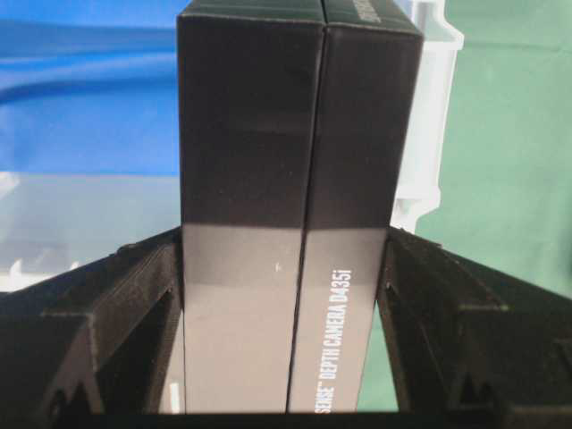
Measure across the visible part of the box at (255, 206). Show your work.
Real span ≈ 5.1 cm
Edges: (180, 206), (392, 206)
Span in pixels = 392 - 180 = 212 px
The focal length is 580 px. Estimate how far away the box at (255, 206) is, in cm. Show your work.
Depth = focal length * real span / span in pixels = 580 * 5.1 / 212 = 14.0 cm
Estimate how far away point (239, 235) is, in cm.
14.4
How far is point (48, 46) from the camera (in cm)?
38.6
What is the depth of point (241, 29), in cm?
11.6
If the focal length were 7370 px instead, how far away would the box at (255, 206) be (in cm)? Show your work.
Depth = focal length * real span / span in pixels = 7370 * 5.1 / 212 = 177.3 cm
